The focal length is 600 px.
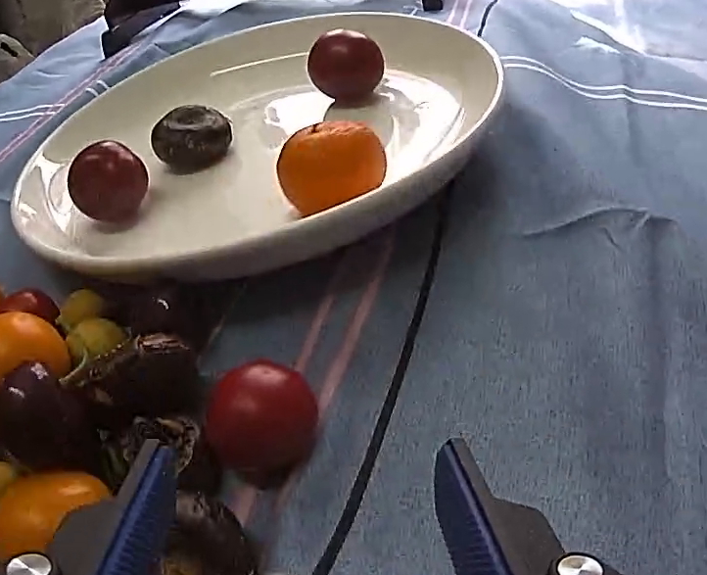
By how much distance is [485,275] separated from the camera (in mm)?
214

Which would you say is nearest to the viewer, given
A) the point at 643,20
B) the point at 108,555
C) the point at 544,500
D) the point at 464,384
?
the point at 108,555

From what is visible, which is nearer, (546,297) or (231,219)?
(546,297)

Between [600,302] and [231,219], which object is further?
[231,219]

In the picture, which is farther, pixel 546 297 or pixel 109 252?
pixel 109 252

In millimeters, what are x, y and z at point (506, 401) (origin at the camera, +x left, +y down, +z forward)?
(-45, 33, 170)

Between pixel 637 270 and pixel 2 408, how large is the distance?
196 mm

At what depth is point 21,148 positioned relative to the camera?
40.8cm

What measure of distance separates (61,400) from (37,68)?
54.8 centimetres

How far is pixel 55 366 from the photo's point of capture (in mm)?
174

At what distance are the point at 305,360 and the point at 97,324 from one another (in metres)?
0.08

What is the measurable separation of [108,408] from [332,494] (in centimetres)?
6.7

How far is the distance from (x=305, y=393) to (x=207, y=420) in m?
0.03

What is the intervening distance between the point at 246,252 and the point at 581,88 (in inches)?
9.13

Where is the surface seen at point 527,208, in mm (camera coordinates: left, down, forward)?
(-70, -32, 234)

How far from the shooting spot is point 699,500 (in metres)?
0.13

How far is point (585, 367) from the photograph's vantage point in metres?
0.17

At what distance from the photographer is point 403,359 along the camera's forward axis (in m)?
0.19

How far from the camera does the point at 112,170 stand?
0.844ft

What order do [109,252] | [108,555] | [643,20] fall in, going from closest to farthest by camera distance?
[108,555] < [109,252] < [643,20]

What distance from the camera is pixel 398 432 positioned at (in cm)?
17.0

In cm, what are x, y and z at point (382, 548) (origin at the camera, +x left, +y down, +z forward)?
(-0.8, 6.5, 14.1)

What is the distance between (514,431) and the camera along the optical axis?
0.530 feet
